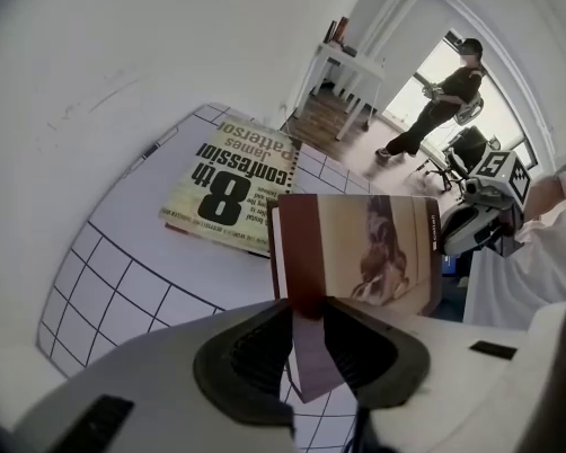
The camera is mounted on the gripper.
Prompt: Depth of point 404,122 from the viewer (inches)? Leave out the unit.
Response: 86.3

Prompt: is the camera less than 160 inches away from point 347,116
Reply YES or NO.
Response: YES

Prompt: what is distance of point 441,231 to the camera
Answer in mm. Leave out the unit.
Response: 186

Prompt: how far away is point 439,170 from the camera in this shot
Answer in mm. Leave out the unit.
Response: 1896

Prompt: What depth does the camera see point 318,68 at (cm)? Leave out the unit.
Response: 110.5

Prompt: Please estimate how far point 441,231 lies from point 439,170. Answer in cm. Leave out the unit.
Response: 287.3

